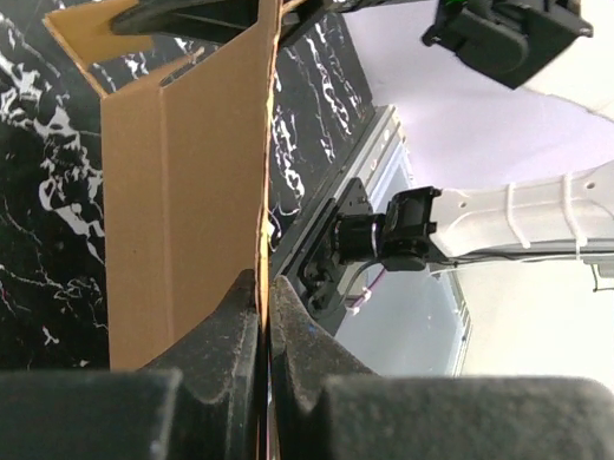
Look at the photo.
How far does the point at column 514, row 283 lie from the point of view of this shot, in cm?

283.1

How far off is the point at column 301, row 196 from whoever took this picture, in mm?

619

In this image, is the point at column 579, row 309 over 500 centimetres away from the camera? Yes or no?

No.

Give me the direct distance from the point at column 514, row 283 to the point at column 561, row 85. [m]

2.685

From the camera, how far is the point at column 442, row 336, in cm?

101.4

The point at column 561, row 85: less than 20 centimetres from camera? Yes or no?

No.

